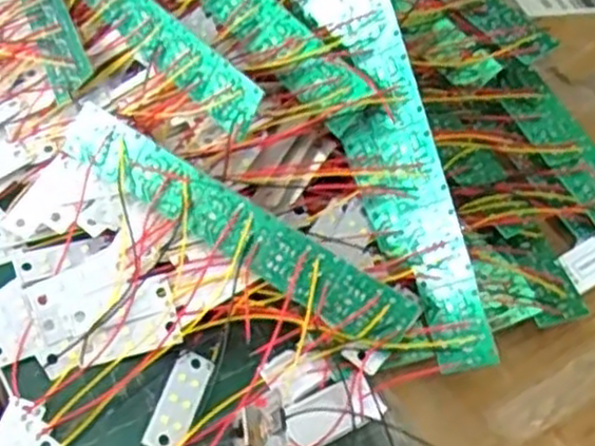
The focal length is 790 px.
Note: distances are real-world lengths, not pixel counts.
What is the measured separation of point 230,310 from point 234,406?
0.043 meters

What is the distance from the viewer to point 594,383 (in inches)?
14.26

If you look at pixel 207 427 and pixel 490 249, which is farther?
pixel 490 249

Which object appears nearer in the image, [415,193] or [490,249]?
[415,193]

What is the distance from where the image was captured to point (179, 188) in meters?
0.346

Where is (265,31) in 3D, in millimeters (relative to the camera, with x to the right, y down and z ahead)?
(-15, -91, 374)

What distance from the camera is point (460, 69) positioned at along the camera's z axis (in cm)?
40.4

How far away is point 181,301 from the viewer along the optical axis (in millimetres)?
345

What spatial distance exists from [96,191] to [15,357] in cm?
8.3

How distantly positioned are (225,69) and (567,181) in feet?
0.577

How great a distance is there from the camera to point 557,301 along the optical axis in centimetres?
36.5

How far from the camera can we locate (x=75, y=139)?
0.360 meters

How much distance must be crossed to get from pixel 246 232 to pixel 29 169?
0.414 ft

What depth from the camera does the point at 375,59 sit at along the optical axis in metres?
0.348

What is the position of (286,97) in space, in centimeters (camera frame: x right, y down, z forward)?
(-0.5, -5.8, 36.2)

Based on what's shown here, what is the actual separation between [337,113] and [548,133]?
123mm

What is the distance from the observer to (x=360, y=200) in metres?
0.361

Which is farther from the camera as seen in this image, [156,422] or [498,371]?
[498,371]

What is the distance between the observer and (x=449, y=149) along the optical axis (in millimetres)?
380

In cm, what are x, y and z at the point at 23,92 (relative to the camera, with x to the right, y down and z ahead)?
(-14.4, -6.9, 40.7)

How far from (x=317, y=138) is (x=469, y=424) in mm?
143
